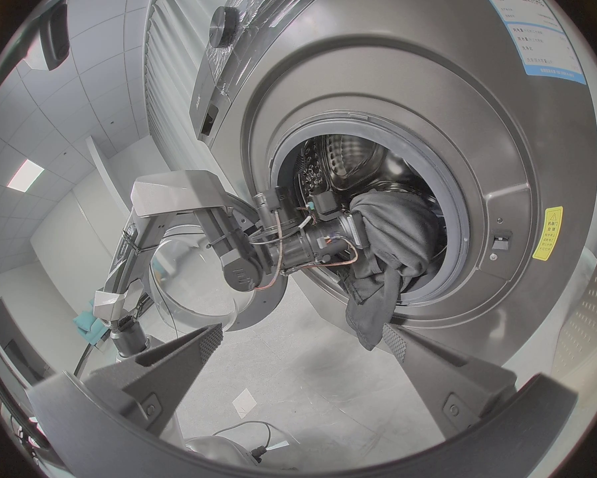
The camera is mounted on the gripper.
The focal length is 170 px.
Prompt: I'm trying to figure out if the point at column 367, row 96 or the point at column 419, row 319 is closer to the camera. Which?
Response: The point at column 367, row 96.

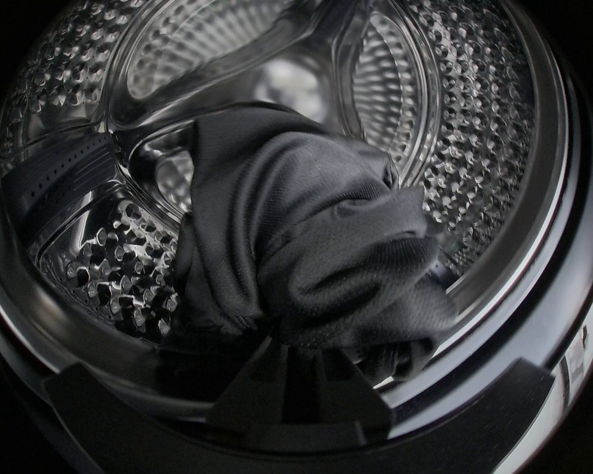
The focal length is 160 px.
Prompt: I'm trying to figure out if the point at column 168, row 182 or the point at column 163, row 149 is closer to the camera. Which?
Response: The point at column 163, row 149.

